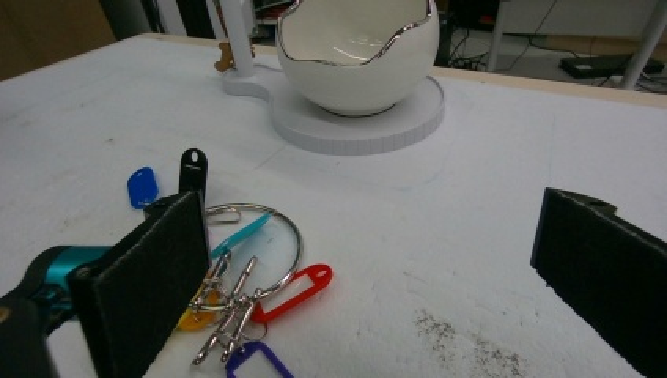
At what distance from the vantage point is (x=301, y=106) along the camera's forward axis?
12.58 inches

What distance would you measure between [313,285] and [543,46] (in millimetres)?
2463

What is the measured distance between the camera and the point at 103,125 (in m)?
0.35

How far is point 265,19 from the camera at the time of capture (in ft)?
8.75

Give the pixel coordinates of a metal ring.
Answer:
(263,237)

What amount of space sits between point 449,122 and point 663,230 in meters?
0.16

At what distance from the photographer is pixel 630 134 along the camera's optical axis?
0.27 metres

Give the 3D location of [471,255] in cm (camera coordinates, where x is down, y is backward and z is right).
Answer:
(3.8, -19.4, 7.8)

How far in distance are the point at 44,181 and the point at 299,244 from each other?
23.4 centimetres

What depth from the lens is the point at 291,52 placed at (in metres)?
0.29

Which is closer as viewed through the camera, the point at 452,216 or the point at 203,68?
the point at 452,216

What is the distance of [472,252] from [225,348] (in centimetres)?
14.0

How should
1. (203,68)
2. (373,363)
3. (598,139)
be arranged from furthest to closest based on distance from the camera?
(203,68) → (598,139) → (373,363)

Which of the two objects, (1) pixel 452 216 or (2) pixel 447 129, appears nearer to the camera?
(1) pixel 452 216

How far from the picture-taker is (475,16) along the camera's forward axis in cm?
228.2

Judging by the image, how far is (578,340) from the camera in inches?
6.06

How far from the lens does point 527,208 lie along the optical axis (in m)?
0.22

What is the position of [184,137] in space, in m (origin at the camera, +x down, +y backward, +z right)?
(-0.047, -0.319, -0.139)
